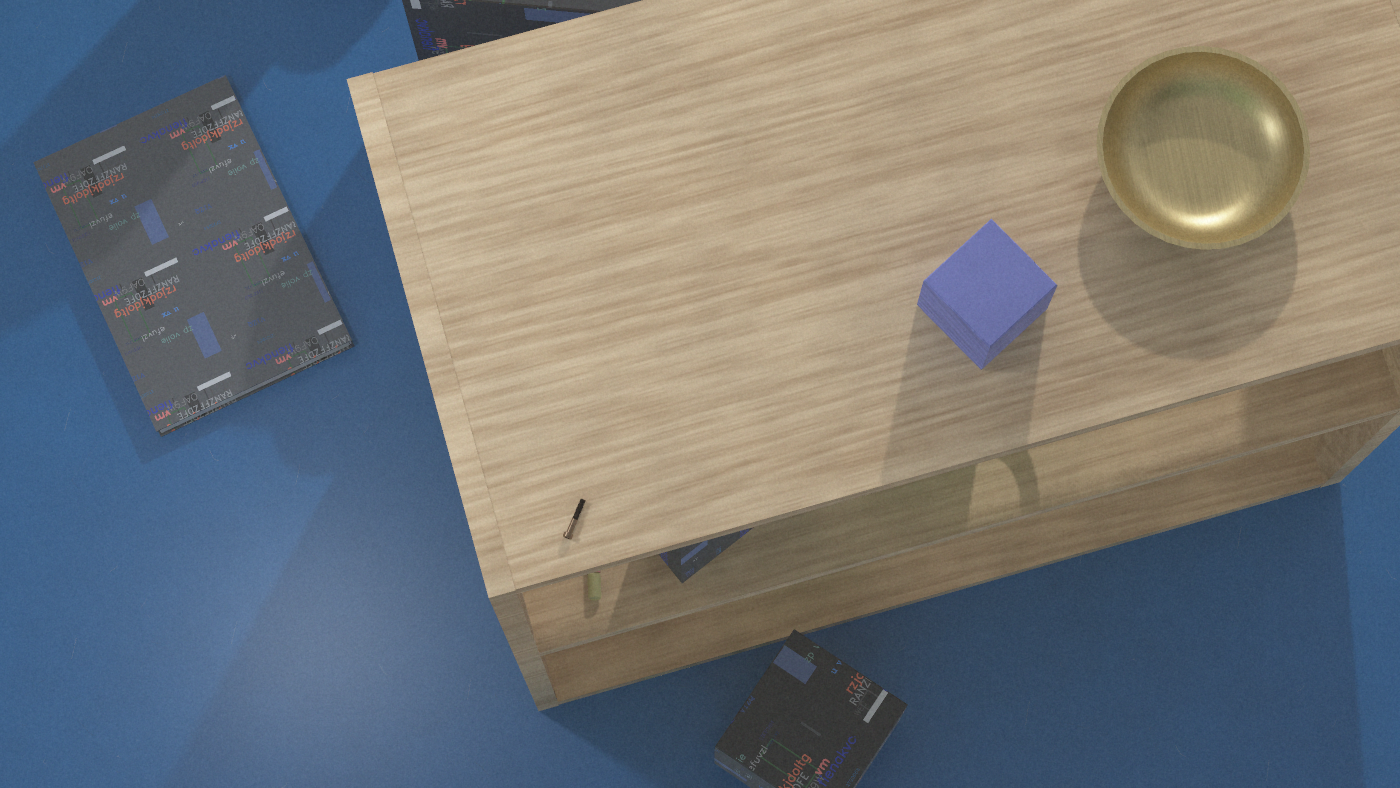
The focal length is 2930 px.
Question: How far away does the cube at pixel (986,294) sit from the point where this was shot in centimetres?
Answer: 138

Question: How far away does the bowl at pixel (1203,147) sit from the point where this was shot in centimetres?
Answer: 144

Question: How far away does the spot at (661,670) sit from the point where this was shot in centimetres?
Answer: 181

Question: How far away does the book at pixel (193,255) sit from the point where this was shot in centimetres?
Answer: 187

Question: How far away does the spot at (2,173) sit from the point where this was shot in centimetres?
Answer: 190

